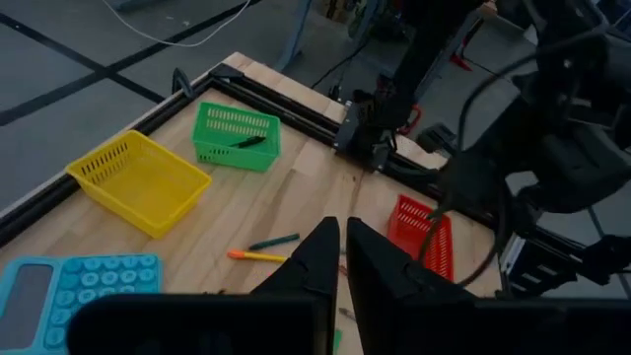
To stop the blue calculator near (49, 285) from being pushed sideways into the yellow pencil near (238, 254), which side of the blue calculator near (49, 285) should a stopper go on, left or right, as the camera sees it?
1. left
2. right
2
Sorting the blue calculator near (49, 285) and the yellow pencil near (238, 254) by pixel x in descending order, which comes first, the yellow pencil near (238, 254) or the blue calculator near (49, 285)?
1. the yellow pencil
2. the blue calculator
1
